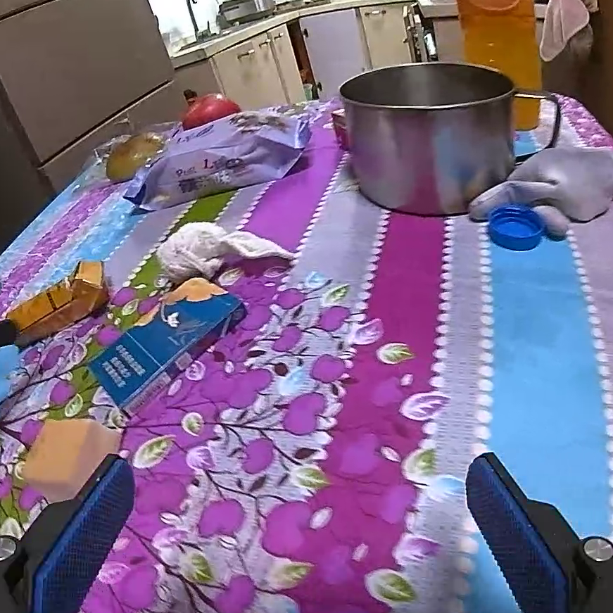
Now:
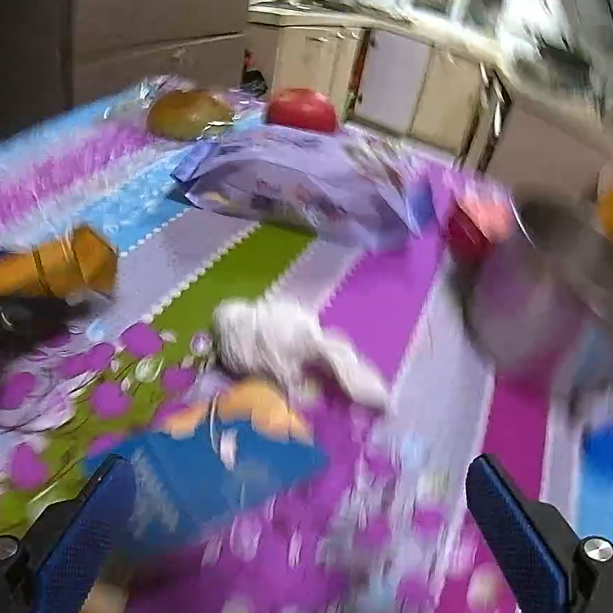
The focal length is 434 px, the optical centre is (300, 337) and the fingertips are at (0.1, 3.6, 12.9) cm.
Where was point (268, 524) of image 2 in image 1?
[209, 356]
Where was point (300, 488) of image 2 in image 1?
[229, 328]
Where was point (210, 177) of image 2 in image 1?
[149, 186]
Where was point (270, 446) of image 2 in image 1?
[200, 305]
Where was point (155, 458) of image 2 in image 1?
[130, 341]
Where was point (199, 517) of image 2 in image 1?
[158, 361]
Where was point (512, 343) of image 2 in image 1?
[388, 187]
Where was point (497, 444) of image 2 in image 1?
[393, 256]
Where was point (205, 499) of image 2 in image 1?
[161, 348]
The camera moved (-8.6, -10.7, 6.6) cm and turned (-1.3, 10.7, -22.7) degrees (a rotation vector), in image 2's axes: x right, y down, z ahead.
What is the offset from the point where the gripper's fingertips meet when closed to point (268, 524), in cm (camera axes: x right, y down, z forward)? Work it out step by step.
Same point in image 1: (209, 356)
Lens distortion: noticeable, but triangulation still works here
Corrected for the turn = (209, 356) rotated by (1.3, -10.7, 22.7) degrees = (124, 292)
Shift in y = 292 - 524 = -232 px
Pixels from centre = 292 - 337 = -45 px
Depth = (focal length * move down - pixels from centre * move ahead) / shift = (434 * (-10.7) - (-45) * 6.6) / (-232) = (-4643.8 - (-297)) / (-232) = -4346.8 / (-232) = 18.7 cm
Right of the camera: about -1.4 cm
Down from the camera: about 8.7 cm
Offset = (right, down, depth) - fingertips = (-1.4, 8.7, 18.7) - (0.1, 3.6, 12.9) = (-1.5, 5.1, 5.8) cm
Between the fingers? no
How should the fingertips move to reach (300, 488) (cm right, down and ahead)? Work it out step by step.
Same point in image 1: (229, 328)
Lens distortion: small
Corrected for the turn = (229, 328) rotated by (1.3, -10.7, 22.7) degrees = (156, 273)
Shift in y = 273 - 488 = -215 px
Pixels from centre = 273 - 337 = -64 px
Depth = (focal length * move down - pixels from centre * move ahead) / shift = (434 * (-10.7) - (-64) * 6.6) / (-215) = (-4643.8 - (-422.4)) / (-215) = -4221.4 / (-215) = 19.6 cm
Right of the camera: about 0.0 cm
Down from the camera: about 7.1 cm
Offset = (right, down, depth) - fingertips = (0.0, 7.1, 19.6) - (0.1, 3.6, 12.9) = (-0.1, 3.5, 6.7) cm
Between the fingers? no
